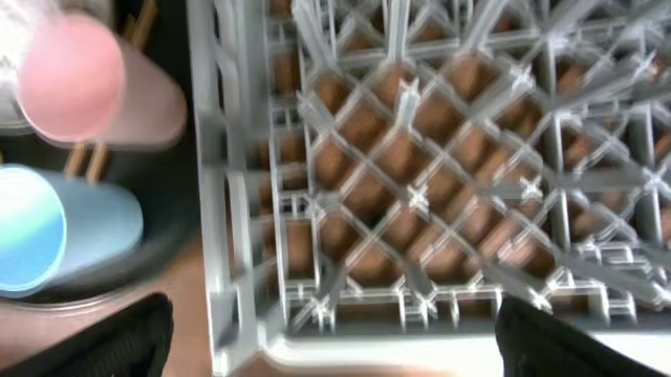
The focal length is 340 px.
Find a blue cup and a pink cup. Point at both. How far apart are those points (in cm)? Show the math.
Blue cup: pixel (70, 221), depth: about 20.8 cm
Pink cup: pixel (96, 94), depth: about 23.3 cm
Offset in the image plane: about 8.5 cm
Depth offset = 23.3 - 20.8 = 2.5 cm
Straight-line distance = sqrt(offset in the image plane^2 + depth offset^2) = sqrt(8.5^2 + 2.5^2) = 8.9 cm
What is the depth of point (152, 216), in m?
0.29
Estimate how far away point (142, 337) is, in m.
0.08
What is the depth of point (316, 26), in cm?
19.6
